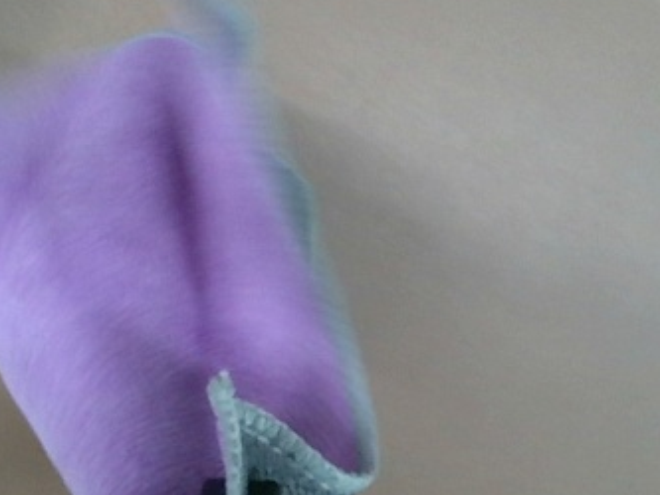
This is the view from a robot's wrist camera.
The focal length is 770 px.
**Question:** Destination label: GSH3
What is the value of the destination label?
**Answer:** The destination label is GSH3.

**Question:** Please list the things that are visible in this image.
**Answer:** A cloth, a plain surface and small dark shapes.

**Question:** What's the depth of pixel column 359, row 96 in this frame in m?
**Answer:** 0.452 m.

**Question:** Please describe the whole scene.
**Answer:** A purple cloth with grey stitched edging occupies the left side of the view, and part of it is blurred. Behind it is a plain beige-grey surface, which is empty on the right. Small dark shapes are partly visible at the bottom edge.

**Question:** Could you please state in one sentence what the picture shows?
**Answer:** The picture shows a close view of a partly blurred purple cloth with a grey edge against a plain beige-grey background.

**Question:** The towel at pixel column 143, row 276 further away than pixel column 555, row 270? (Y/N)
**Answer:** N.

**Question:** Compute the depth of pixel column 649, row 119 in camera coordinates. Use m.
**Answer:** 0.506 m.

